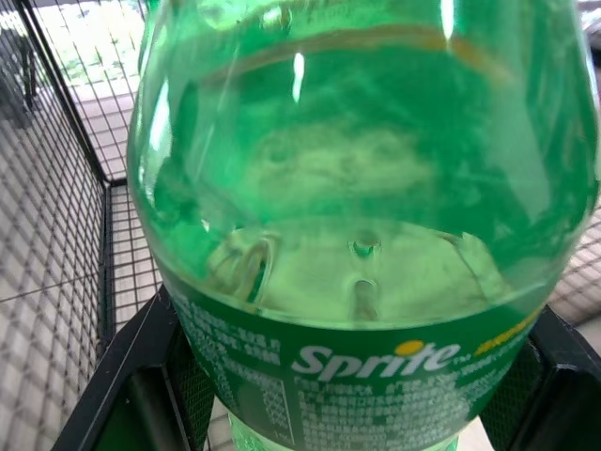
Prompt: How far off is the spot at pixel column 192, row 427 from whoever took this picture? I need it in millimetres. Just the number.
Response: 69

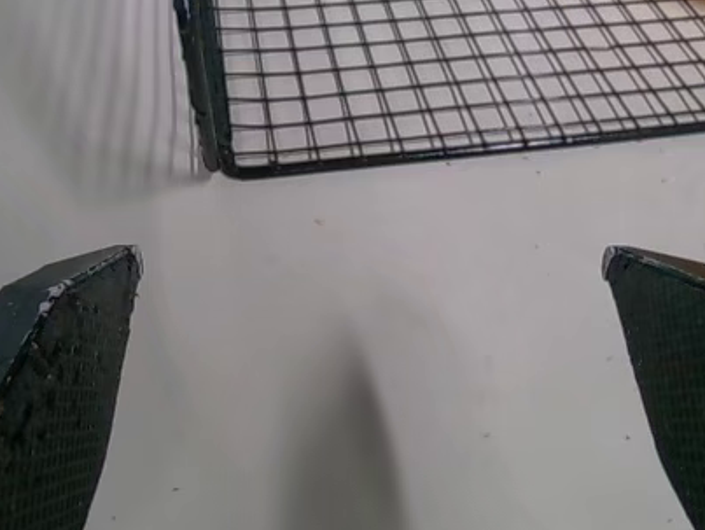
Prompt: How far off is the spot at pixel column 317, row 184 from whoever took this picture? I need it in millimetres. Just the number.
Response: 193

